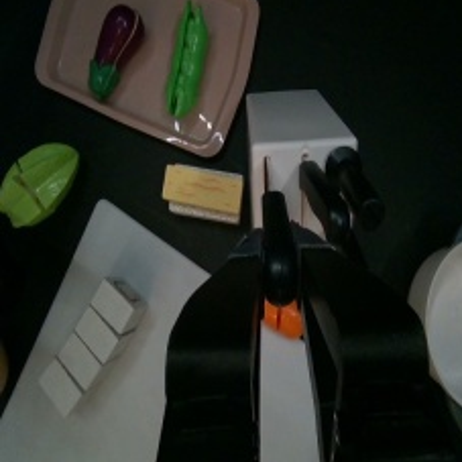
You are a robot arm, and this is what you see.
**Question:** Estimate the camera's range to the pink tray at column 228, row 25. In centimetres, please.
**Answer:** 35.8 centimetres

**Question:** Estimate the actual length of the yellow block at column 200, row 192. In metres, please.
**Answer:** 0.076 metres

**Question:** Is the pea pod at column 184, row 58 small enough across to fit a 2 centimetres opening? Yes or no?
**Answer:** No

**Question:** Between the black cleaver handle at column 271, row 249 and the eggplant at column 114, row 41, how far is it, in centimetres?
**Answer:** 29.2 centimetres

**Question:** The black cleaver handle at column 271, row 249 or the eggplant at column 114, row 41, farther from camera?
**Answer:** The eggplant

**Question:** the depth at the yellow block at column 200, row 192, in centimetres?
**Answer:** 31.3 centimetres

